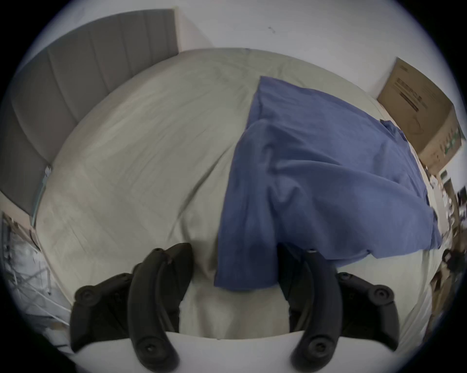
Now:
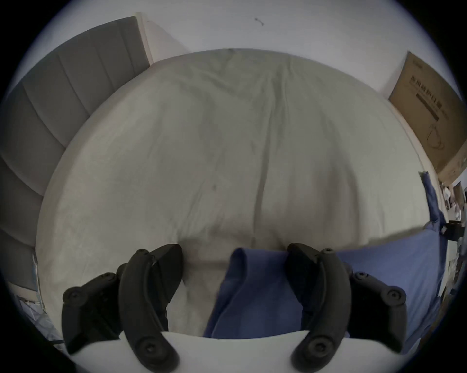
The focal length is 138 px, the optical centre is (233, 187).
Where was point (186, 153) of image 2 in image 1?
[244, 77]
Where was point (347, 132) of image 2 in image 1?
[321, 87]
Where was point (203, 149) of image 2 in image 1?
[252, 77]
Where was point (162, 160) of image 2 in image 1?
[232, 77]
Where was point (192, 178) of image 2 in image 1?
[250, 81]
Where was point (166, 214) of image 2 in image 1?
[241, 86]
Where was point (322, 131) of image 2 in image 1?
[305, 83]
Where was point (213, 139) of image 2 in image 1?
[255, 76]
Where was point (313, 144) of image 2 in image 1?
[300, 84]
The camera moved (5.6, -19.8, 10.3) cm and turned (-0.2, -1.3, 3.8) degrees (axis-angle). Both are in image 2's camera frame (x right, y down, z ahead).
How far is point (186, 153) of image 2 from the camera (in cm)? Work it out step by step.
In image 1: (244, 77)
Lens distortion: too large to triangulate
Depth by eye ≈ 12.3 cm
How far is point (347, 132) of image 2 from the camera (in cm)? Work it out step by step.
In image 1: (321, 87)
Lens distortion: too large to triangulate
Depth by eye ≈ 14.0 cm
